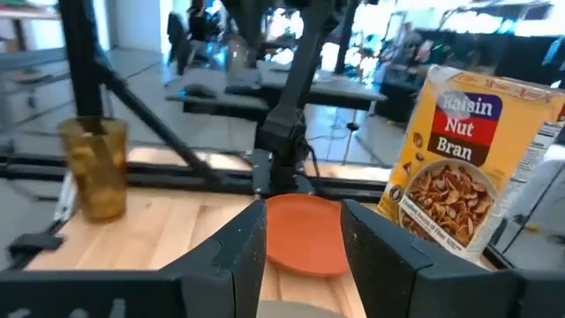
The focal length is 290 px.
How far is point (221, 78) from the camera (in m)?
1.248
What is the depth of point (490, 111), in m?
0.397
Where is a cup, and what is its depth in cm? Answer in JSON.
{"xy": [89, 166], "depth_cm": 42.1}
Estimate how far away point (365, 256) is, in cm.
8.4
